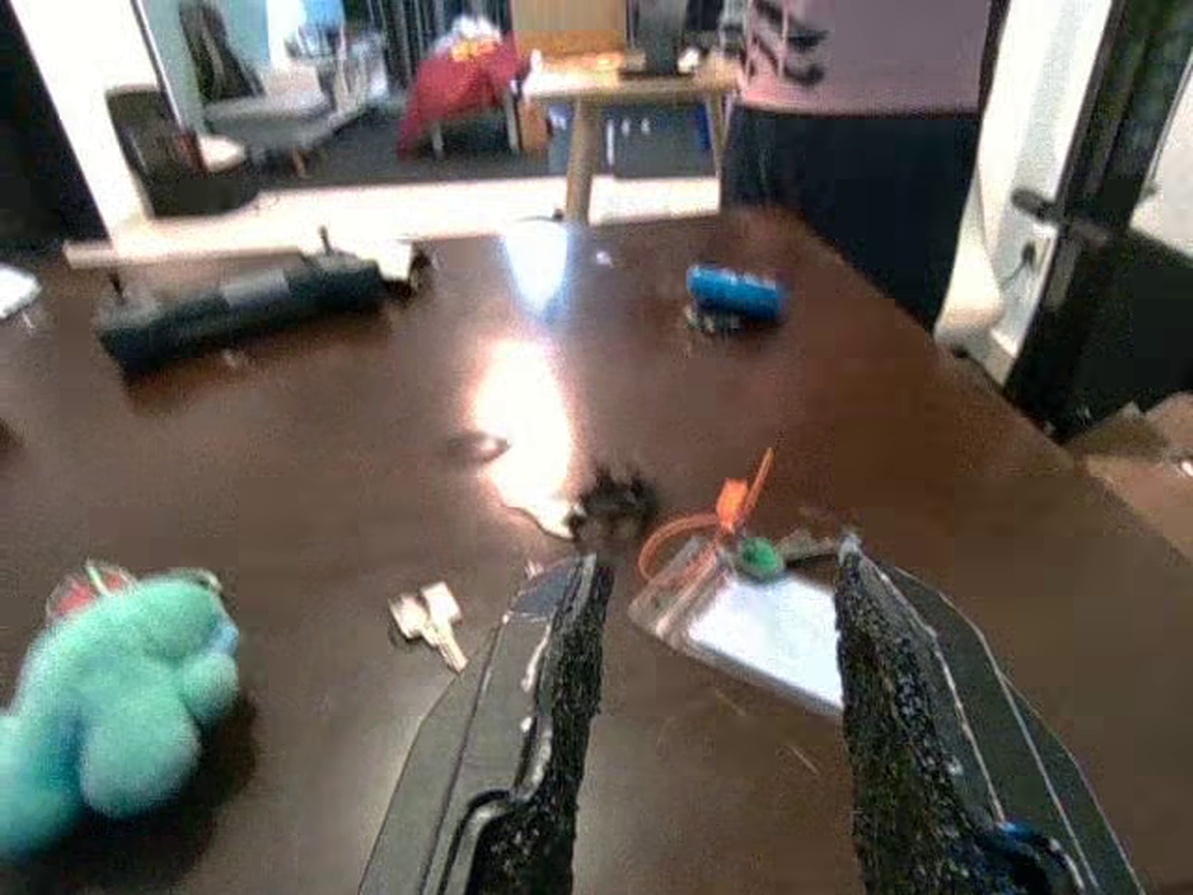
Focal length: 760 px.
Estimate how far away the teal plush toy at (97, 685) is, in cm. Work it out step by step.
Real size ≈ 7.1 cm
Edge pixels: (71, 611), (143, 811)
Size in the image = sqrt((143 - 71)^2 + (811 - 611)^2) = 213 px
Distance from the camera = focal length * real size / size in the image = 760 * 7.1 / 213 = 25.3 cm
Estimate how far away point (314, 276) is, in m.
0.606
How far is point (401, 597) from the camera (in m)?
0.329
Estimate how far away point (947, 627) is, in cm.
8.7
